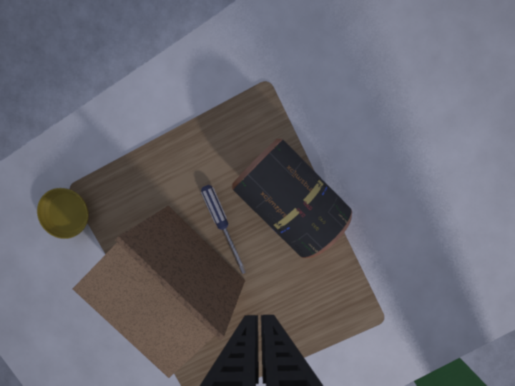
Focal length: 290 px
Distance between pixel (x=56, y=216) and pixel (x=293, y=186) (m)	0.292
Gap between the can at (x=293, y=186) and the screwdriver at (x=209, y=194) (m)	0.031
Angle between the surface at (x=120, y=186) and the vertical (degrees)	90
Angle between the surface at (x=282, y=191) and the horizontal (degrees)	0
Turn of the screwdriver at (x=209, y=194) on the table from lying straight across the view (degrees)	67
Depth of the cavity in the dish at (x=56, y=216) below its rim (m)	0.009
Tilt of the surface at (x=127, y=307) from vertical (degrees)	90
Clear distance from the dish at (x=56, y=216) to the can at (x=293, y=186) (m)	0.178
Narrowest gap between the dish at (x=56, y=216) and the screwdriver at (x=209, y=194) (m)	0.136
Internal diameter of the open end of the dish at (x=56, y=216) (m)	0.058
